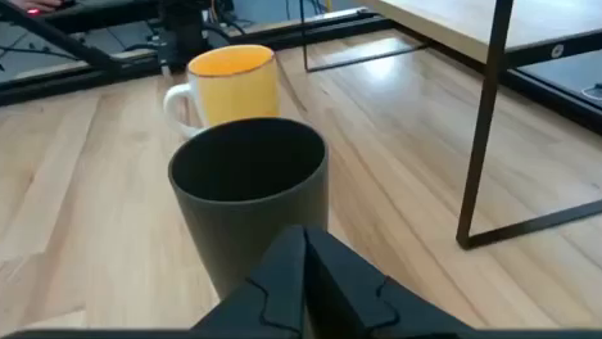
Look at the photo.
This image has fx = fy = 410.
Prompt: Estimate the left/right move needed to align the gripper with the handle. Roughly is fine. Spell it out.
Response: nine centimetres to the left

Prompt: Is the robot's tool lined up with the black cup, allowing 1 centimetre of error? (Y/N)
Response: N

Prompt: What side-to-side motion aligns the claw with the yellow-green mug? Roughly is fine. Spell it out.
Response: five centimetres to the left

